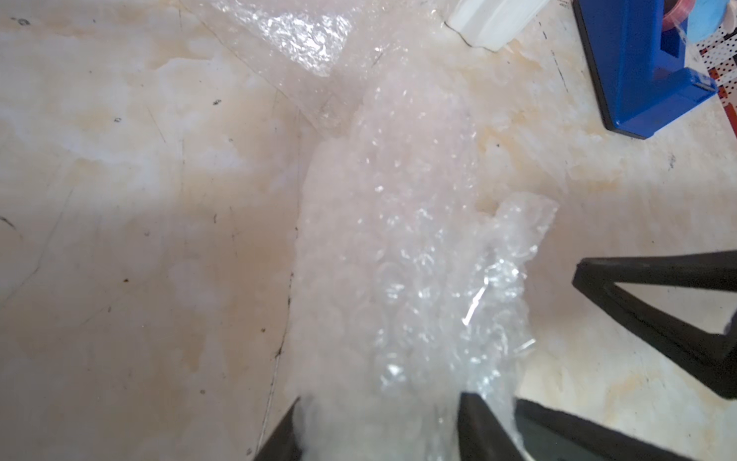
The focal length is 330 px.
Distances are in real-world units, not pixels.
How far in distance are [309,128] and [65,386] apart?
140 mm

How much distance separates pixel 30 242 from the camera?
0.13m

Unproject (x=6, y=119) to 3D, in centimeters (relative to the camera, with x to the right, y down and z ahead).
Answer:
(-13.9, -4.0, 13.4)

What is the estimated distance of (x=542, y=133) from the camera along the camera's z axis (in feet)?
0.86

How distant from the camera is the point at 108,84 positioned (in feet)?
0.49

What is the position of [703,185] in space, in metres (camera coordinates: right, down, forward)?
(0.374, -0.047, 0.352)

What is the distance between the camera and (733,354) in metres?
0.13

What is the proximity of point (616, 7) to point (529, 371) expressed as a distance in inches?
12.50

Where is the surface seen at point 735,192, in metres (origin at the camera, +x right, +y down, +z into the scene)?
(0.446, -0.043, 0.381)

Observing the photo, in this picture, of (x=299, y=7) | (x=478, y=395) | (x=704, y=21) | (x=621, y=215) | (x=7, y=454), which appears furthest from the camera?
(x=704, y=21)

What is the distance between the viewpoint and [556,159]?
0.852ft

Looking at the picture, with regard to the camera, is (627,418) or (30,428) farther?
(627,418)

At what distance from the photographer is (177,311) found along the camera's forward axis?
0.459ft

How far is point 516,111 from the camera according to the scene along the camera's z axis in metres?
0.26

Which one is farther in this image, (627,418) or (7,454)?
(627,418)

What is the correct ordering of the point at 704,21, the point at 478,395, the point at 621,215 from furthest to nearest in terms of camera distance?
1. the point at 704,21
2. the point at 621,215
3. the point at 478,395

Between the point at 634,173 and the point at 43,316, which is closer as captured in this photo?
the point at 43,316

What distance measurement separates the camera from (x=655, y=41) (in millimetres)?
269

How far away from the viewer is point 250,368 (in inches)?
5.68

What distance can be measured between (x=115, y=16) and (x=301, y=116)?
3.59 inches

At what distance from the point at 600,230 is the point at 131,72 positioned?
31.8cm

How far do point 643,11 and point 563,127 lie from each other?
0.12m

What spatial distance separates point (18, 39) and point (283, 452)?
0.18 m
